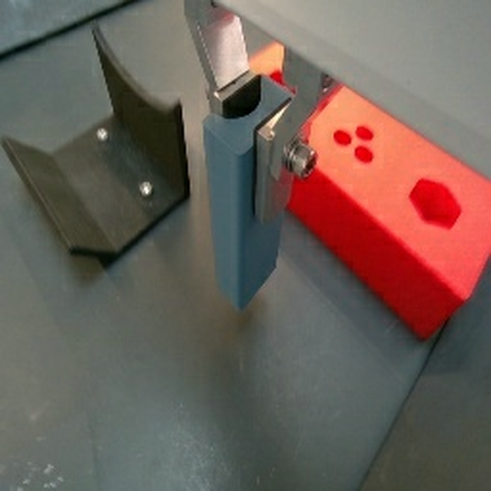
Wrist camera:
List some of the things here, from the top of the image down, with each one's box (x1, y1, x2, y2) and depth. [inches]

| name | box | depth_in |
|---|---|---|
| black plastic bracket | [2, 29, 190, 259] | 10.6 |
| red block with holes | [290, 88, 491, 338] | 8.1 |

